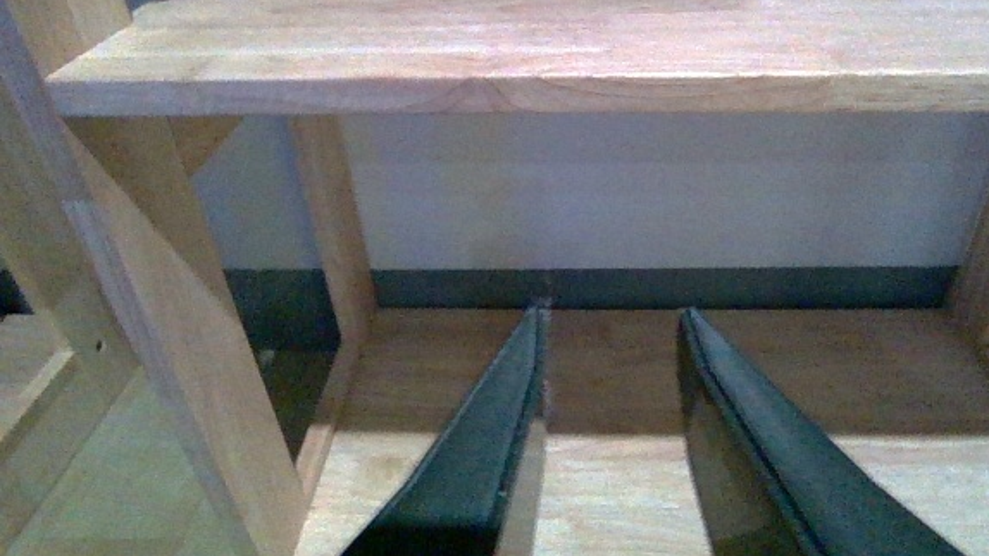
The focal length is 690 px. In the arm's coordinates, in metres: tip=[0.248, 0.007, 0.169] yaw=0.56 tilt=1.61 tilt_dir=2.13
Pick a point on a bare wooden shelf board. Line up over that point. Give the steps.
Bare wooden shelf board: pixel (962, 12)
Where the gripper would land: (605, 507)
Gap right in the image ≈ 0.186 m
Gap up in the image ≈ 0.247 m
Image right, in the arm's axes = (cos(yaw), sin(yaw)) = (cos(0.56), sin(0.56)) = (0.847, 0.531)
Image up, in the arm's axes = (-sin(yaw), cos(yaw)) = (-0.531, 0.847)
Move = gap right × image right + gap up × image up = 0.186 × (0.847, 0.531) + 0.247 × (-0.531, 0.847) = (0.026, 0.308) m
Target = tip + move = (0.248, 0.007) + (0.026, 0.308) = (0.274, 0.315) m
Distance to move = √(0.026² + 0.308²) = 0.309 m
Lined up to begin with (within 0.02 m)? 0.309 ≥ 0.02, so no
